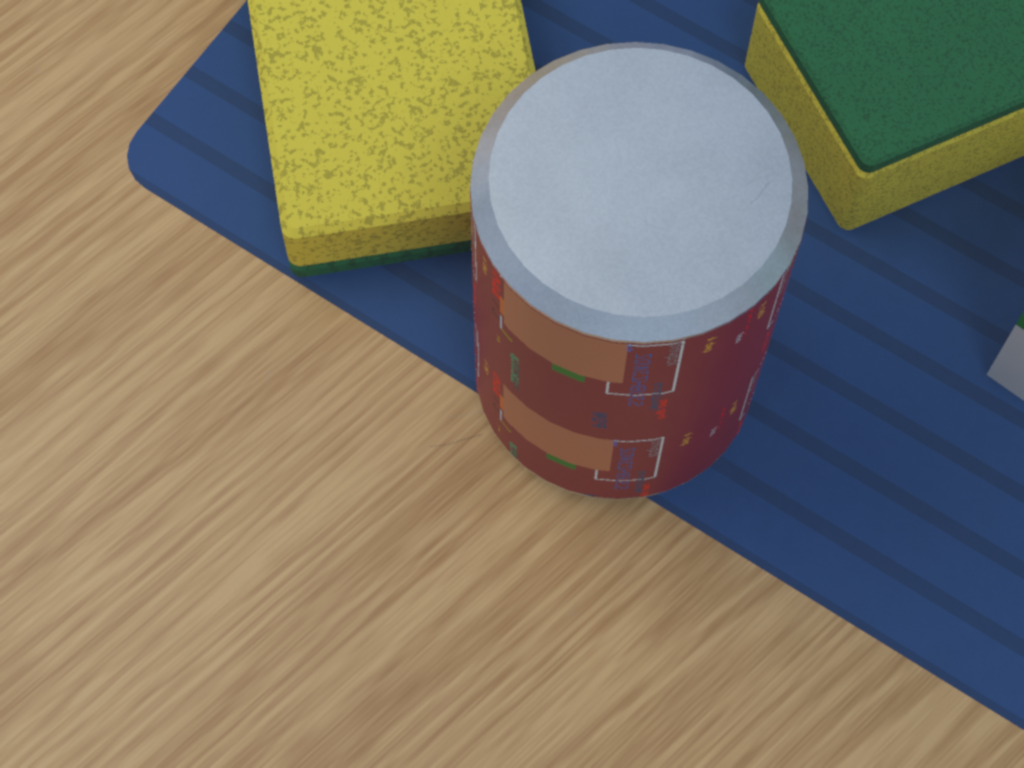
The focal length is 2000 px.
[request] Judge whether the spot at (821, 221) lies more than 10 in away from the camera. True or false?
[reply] True
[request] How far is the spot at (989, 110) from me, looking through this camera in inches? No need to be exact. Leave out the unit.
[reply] 21
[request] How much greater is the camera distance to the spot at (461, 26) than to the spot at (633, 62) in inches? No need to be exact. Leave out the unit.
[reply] 4
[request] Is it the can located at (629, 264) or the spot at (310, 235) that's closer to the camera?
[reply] can located at (629, 264)
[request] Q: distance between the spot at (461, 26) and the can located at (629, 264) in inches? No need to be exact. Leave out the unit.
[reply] 6
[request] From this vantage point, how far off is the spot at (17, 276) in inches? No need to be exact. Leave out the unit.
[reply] 21
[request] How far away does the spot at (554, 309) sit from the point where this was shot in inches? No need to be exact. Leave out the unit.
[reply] 17
